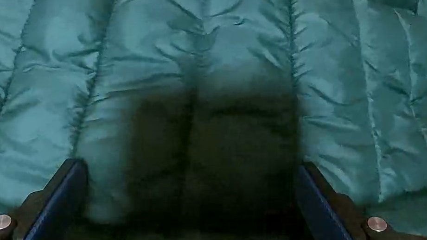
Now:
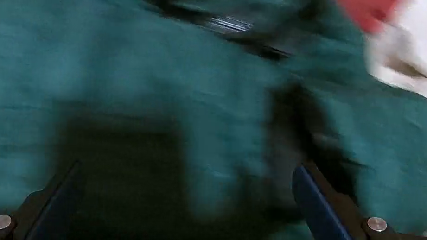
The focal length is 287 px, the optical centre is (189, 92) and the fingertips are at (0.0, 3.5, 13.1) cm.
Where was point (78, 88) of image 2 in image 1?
[88, 39]
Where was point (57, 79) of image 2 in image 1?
[64, 34]
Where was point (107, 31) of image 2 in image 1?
out of view
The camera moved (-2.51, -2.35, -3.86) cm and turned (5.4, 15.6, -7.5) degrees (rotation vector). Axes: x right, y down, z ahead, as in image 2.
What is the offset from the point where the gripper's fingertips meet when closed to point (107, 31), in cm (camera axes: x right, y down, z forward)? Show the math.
In image 1: out of view, so can't triangulate
Depth by eye ≈ 18.1 cm
Right of the camera ≈ -5.5 cm
Down from the camera ≈ -4.0 cm
From the fingertips = (right, down, depth) - fingertips = (-5.5, -4.0, 18.1) - (0.0, 3.5, 13.1) = (-5.5, -7.5, 5.0) cm
Between the fingers? no
